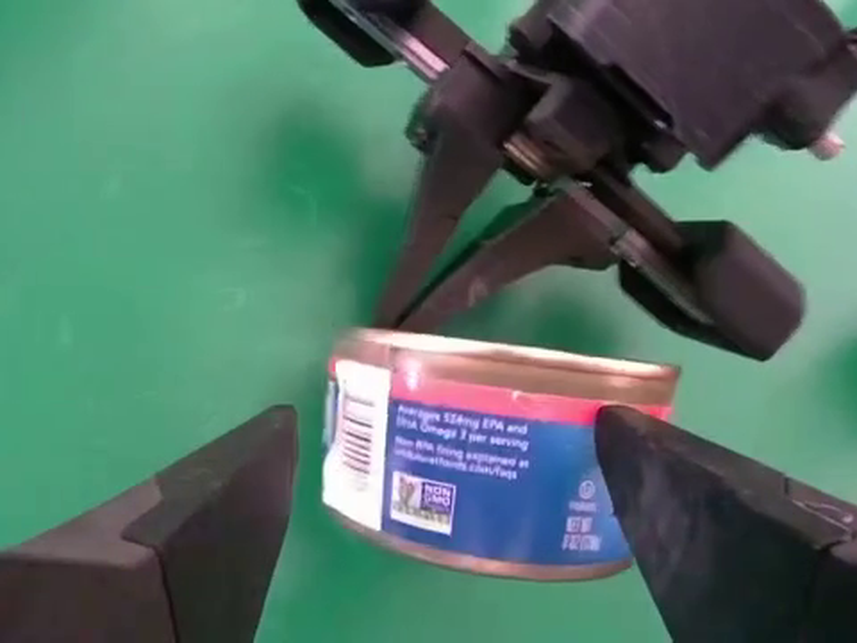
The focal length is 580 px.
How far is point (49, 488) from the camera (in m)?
0.168
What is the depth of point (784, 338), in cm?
16.7
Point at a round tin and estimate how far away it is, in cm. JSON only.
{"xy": [500, 474], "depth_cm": 10.9}
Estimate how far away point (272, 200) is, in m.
0.213
